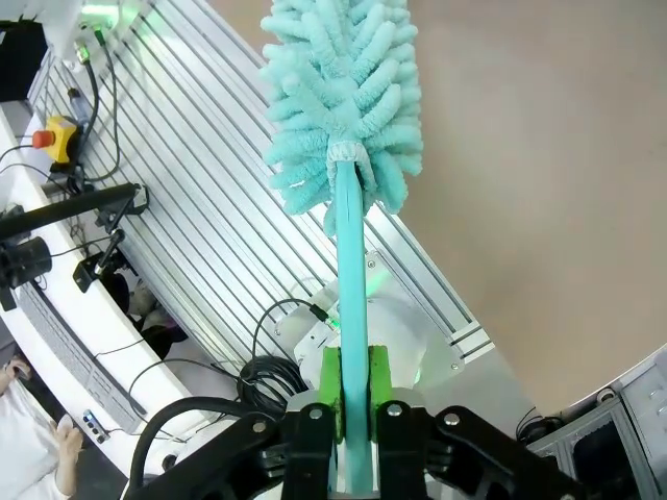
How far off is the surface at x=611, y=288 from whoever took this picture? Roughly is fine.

Approx. 32 centimeters

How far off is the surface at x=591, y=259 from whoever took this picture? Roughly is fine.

Approx. 32 centimeters

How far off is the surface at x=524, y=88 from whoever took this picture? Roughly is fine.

Approx. 29 centimeters

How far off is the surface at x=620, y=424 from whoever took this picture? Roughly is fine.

Approx. 101 centimeters

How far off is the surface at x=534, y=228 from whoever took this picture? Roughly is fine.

Approx. 33 centimeters

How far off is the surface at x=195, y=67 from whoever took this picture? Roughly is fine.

Approx. 52 centimeters

